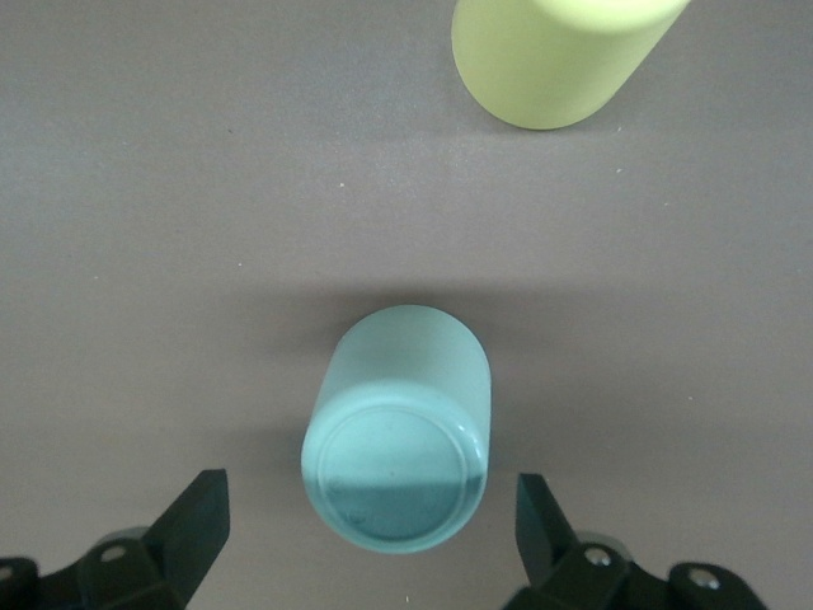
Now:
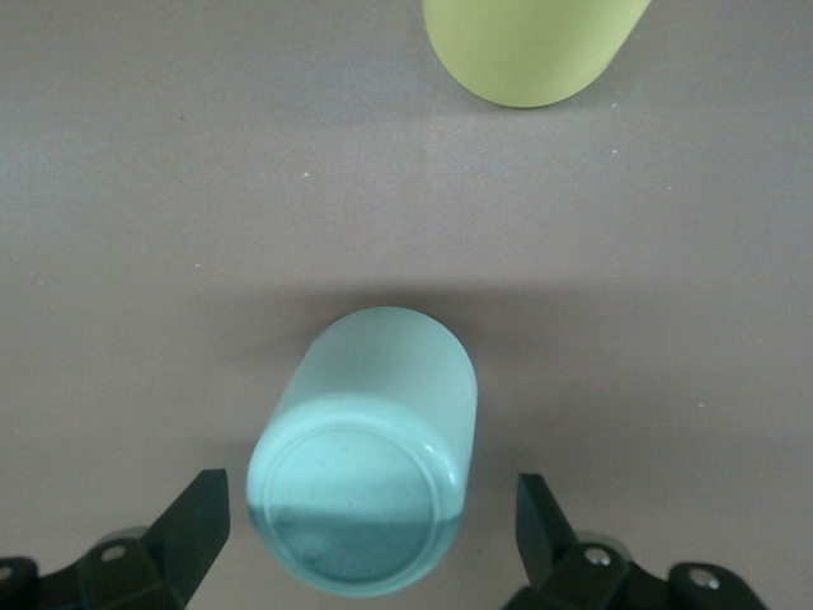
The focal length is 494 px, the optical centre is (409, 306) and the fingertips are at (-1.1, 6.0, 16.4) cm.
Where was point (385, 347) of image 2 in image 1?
[416, 341]
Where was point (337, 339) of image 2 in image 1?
[371, 333]
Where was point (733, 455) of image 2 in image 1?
[720, 445]
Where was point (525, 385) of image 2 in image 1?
[534, 377]
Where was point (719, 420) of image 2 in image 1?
[707, 412]
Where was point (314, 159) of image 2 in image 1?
[349, 171]
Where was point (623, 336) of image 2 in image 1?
[622, 335]
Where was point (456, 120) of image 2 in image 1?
[478, 139]
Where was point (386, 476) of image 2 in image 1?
[423, 450]
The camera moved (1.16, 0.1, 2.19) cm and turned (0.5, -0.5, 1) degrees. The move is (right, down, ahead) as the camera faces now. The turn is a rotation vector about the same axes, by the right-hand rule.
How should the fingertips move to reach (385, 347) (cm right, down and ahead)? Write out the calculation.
Match in image 1: (416, 341)
Lens distortion: small
With the camera's turn undone = (416, 341) rotated by (-0.5, 0.5, -1) degrees = (421, 345)
Disparity in x = 421 − 385 = 36 px
Pixels from centre = 421 − 409 = 12 px
Depth = (focal length × move right − pixels from centre × move ahead) / disparity = (494 × 1.16 − 12 × 2.19) / 36 = (573.04 − 26.28) / 36 = 546.76 / 36 = 15.2 cm
Right of the camera = (x − centre x) × depth / focal length = (385 − 409) × 15.2 / 494 = -0.7 cm
Down from the camera = (y − centre y) × depth / focal length = (347 − 306) × 15.2 / 494 = 1.3 cm
From the fingertips = (right, down, depth) − fingertips = (-0.7, 1.3, 15.2) − (-1.1, 6.0, 16.4) = (0.4, -4.7, -1.2) cm
Between the fingers? no
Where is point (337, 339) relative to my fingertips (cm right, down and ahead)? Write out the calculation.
Match in image 1: (371, 333)
Lens distortion: small
With the camera's turn undone = (371, 333) rotated by (-0.5, 0.5, -1) degrees = (376, 338)
Disparity in x = 376 − 337 = 39 px
Pixels from centre = 376 − 409 = -33 px
Depth = (focal length × move right − pixels from centre × move ahead) / disparity = (494 × 1.16 − (-33) × 2.19) / 39 = (573.04 − (-72.27)) / 39 = 645.31 / 39 = 16.5 cm
Right of the camera = (x − centre x) × depth / focal length = (337 − 409) × 16.5 / 494 = -2.4 cm
Down from the camera = (y − centre y) × depth / focal length = (339 − 306) × 16.5 / 494 = 1.1 cm
From the fingertips = (right, down, depth) − fingertips = (-2.4, 1.1, 16.5) − (-1.1, 6.0, 16.4) = (-1.3, -4.9, 0.1) cm
Between the fingers? no
